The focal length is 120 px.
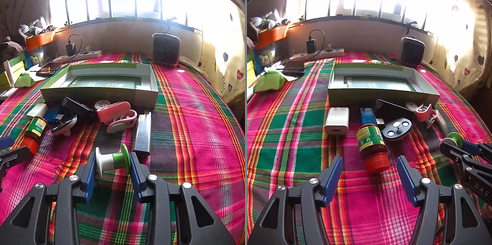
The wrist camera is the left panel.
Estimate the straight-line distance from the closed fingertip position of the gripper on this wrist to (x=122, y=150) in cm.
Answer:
2.4

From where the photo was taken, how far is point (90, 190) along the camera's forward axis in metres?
0.070

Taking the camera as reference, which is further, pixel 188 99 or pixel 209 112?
pixel 188 99

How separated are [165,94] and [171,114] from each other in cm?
6.5

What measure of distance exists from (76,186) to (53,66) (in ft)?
1.689

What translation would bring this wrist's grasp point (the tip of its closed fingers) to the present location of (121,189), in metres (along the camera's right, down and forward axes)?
(0.011, 0.031, -0.018)

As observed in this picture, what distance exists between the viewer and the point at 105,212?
0.297ft

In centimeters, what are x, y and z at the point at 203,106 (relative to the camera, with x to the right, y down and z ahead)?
(18.8, -3.8, 21.8)

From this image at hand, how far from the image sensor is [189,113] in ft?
0.653

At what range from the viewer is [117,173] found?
12.3 centimetres

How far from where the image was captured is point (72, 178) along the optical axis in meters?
0.069

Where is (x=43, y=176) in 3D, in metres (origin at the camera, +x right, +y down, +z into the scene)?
(-0.100, 0.069, 0.111)

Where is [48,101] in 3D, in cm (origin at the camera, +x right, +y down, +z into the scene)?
(-16.6, -5.0, 22.2)

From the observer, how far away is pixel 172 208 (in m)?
0.093

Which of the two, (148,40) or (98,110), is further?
(148,40)

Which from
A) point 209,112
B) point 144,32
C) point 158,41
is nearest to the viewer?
point 209,112

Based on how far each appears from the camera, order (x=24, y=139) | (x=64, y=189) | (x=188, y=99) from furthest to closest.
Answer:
(x=188, y=99)
(x=24, y=139)
(x=64, y=189)

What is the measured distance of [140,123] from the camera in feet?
0.543

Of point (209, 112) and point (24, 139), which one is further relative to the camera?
point (209, 112)

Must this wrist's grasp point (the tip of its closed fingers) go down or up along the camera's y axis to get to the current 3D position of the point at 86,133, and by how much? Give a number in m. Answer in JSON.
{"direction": "up", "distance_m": 0.025}

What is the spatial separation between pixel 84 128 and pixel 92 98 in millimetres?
62

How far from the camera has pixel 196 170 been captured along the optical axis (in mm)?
120

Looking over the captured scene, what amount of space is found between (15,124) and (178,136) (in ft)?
1.059

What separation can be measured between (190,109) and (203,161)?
11.6cm

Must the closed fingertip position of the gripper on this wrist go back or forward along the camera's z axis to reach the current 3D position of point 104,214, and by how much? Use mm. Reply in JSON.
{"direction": "back", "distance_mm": 39}

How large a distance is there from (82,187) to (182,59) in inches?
24.83

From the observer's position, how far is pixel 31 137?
4.85 inches
